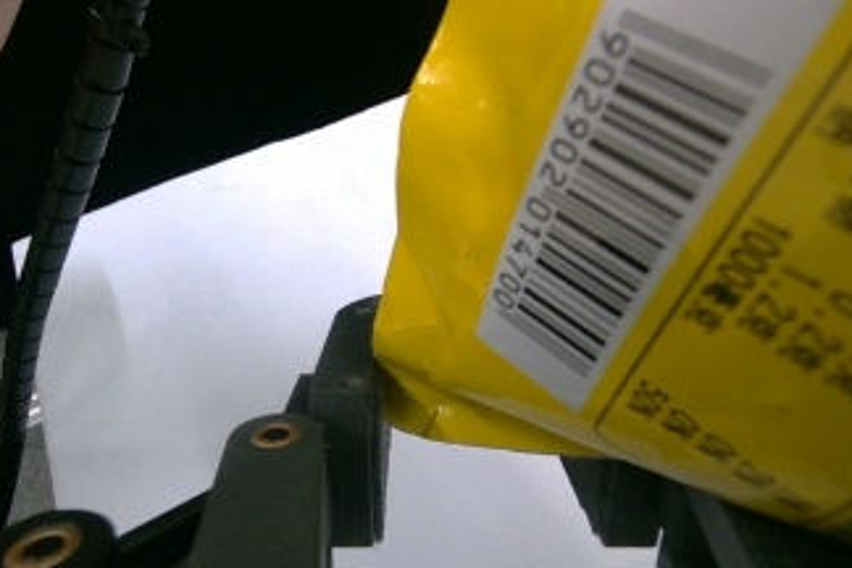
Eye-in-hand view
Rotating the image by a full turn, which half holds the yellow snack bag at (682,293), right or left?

right

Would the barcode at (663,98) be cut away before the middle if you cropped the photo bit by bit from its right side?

yes

